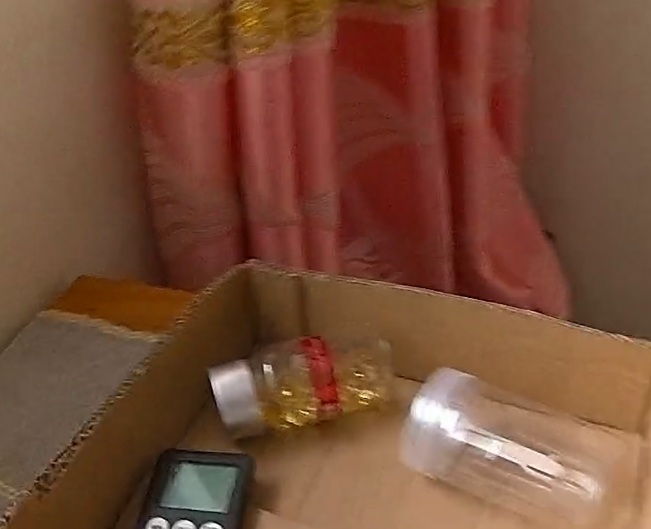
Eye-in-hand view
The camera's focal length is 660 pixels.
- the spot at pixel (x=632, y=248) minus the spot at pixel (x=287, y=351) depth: 671 millimetres
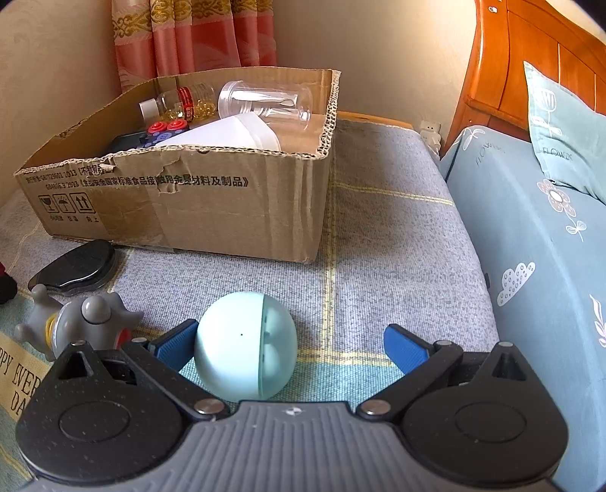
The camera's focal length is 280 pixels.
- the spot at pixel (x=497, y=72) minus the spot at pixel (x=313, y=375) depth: 418 millimetres
